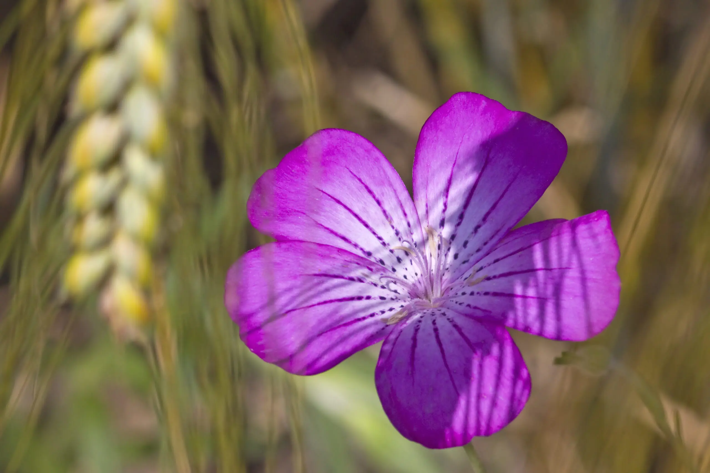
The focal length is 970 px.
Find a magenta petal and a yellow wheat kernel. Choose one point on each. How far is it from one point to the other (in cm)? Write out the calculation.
Magenta petal: pixel (481, 171), depth ≈ 10.5 cm
Yellow wheat kernel: pixel (146, 119), depth ≈ 11.3 cm
Difference across the image ≈ 3.9 cm
Depth difference = 11.3 - 10.5 = 0.8 cm
Total distance = √(difference across the image² + depth difference²) = √(3.9² + 0.8²) = 4.0 cm
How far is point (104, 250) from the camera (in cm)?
12.4
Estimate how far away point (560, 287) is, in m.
0.094
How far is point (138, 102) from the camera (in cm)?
11.3
